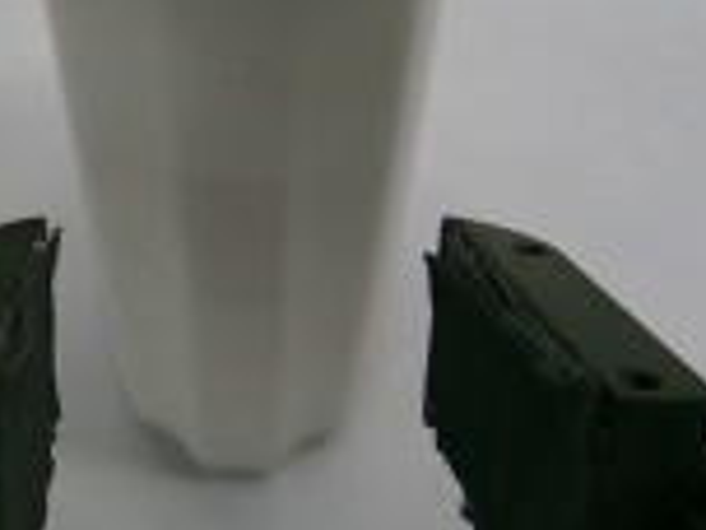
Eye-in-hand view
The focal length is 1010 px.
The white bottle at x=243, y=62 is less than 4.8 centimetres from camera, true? no
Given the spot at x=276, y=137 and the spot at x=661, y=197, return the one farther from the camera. spot at x=661, y=197
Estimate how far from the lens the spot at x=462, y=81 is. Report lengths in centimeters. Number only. 24.5
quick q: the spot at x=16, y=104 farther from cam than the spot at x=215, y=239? yes
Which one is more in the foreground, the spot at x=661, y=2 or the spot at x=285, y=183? spot at x=285, y=183
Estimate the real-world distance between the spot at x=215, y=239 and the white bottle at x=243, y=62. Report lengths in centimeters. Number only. 3.2
